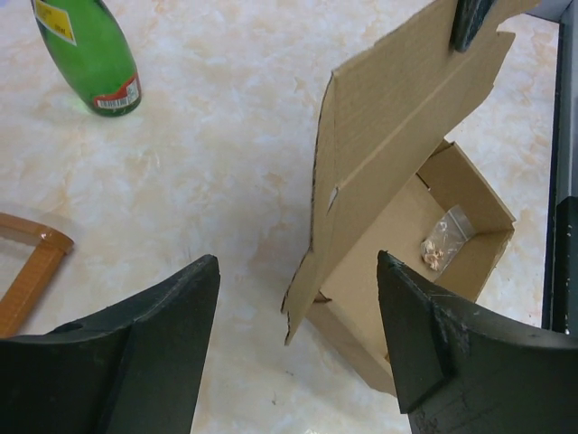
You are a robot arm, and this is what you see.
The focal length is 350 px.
**Please estimate the fingertips' distance from the lid near column 400, row 95. Report lengths in centimeters.**
It's 8 cm.

**Say whether the bottle near column 83, row 36 is less than 70 cm from the pincer tips.**
yep

**how far till the fingertips are even with the box near column 388, row 176
Report lengths in centimeters.**
Close to 6 cm.

